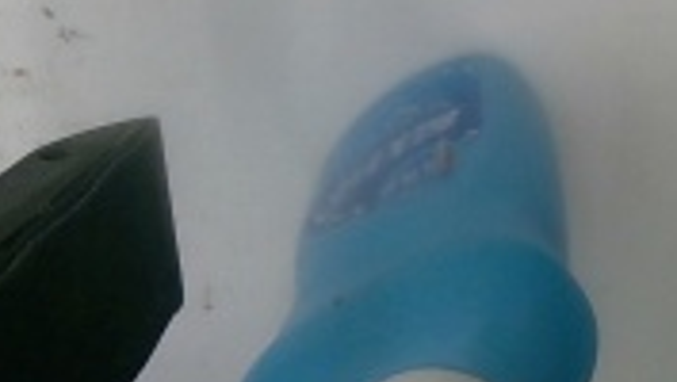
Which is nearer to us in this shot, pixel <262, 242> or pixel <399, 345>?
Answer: Pixel <399, 345>
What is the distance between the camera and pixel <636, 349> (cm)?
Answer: 34.1 cm
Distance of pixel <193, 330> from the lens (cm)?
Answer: 36.1 cm
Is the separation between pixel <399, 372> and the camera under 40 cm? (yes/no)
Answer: Yes
